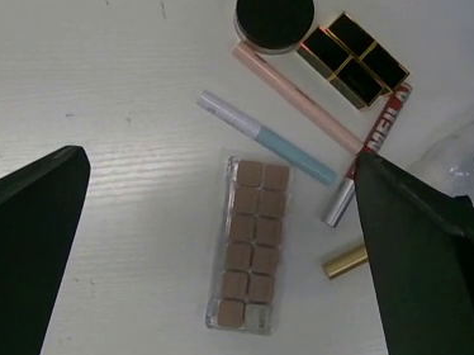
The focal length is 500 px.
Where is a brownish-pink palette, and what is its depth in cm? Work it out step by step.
Position in the image: (247, 258)
Opposite edges: (238, 330), (261, 162)
Apparent size = sqrt((261 - 238)**2 + (330 - 162)**2) = 170 px
Physical size ~ 12.4 cm
Distance from the camera = focal length * physical size / apparent size = 500 * 12.4 / 170 = 36.5 cm
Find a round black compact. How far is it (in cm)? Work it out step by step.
Position in the image: (273, 5)
Opposite edges: (236, 12), (313, 12)
Apparent size = 313 - 236 = 77 px
Physical size ~ 6.1 cm
Distance from the camera = focal length * physical size / apparent size = 500 * 6.1 / 77 = 39.6 cm
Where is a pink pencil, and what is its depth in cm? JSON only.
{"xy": [270, 75], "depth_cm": 40.5}
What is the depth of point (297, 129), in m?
0.404
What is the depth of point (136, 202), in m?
0.384
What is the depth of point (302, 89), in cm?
40.9
